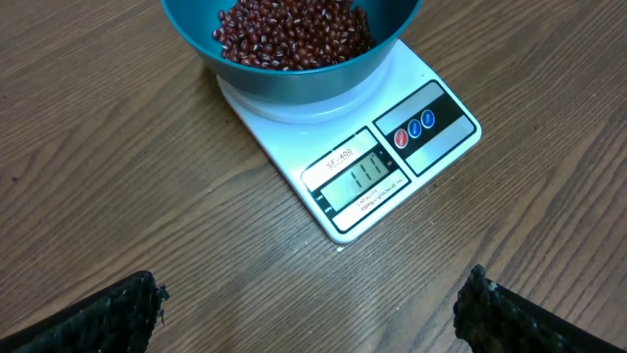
What's the actual width across the display at (358, 177) (cm)? Round it. Tell me briefly.
=> Just about 2 centimetres.
What length does the display at (358, 177) have (cm)? Round it. Tell me briefly.
=> Approximately 5 centimetres.
The blue bowl or the scale, which one's closer? Answer in a sentence.
=> The closer one is the blue bowl.
